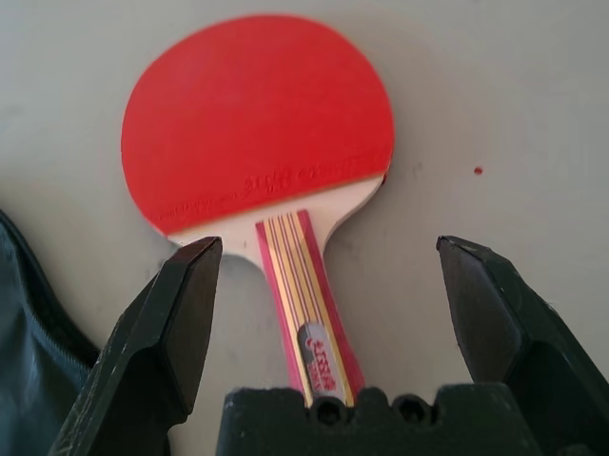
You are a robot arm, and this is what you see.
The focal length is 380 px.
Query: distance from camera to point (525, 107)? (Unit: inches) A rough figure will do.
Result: Around 8 inches
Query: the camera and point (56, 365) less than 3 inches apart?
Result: No
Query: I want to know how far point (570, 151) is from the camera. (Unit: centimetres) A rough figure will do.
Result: Around 19 centimetres
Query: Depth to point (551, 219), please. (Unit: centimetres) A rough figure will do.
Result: Around 18 centimetres
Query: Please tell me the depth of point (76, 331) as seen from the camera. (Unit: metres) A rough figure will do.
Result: Around 0.18 metres
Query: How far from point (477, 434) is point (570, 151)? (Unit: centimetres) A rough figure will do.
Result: Around 19 centimetres
